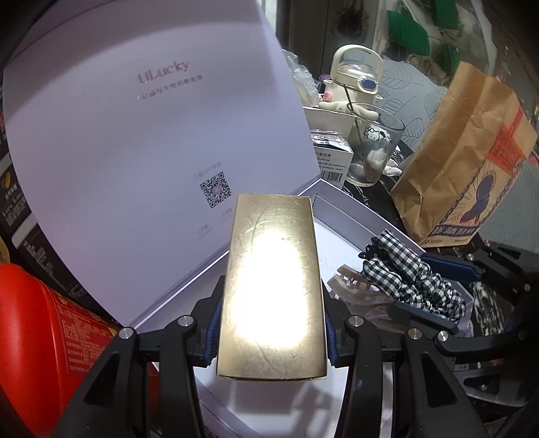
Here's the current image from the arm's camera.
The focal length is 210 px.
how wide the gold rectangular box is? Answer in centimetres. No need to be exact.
4 centimeters
